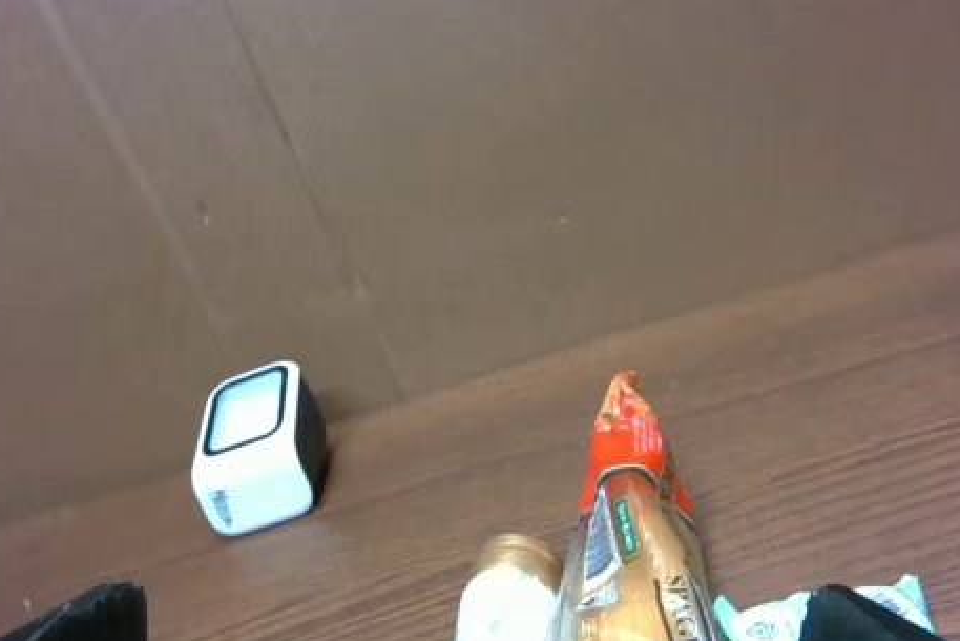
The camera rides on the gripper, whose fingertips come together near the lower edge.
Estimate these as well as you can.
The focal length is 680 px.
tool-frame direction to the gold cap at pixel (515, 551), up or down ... down
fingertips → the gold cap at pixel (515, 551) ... 24.8 centimetres
